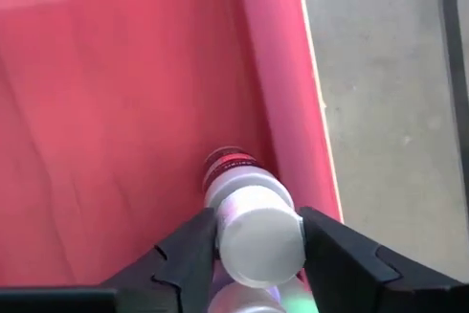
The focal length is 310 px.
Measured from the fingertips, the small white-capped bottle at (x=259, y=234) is 17 millimeters away.
